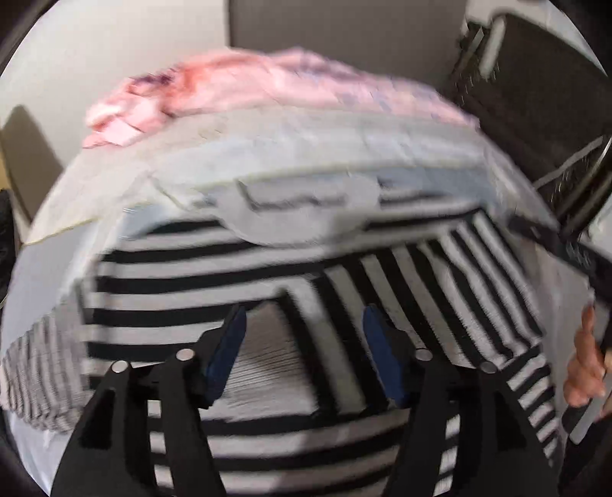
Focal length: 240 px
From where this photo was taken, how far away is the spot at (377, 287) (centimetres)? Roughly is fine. 17 centimetres
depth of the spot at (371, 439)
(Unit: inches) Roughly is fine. 4 inches
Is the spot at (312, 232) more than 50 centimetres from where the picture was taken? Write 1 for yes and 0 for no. 0
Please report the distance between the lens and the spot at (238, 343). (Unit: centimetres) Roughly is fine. 10 centimetres
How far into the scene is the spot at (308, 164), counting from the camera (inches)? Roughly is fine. 10 inches
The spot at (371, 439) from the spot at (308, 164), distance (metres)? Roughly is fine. 0.27 metres
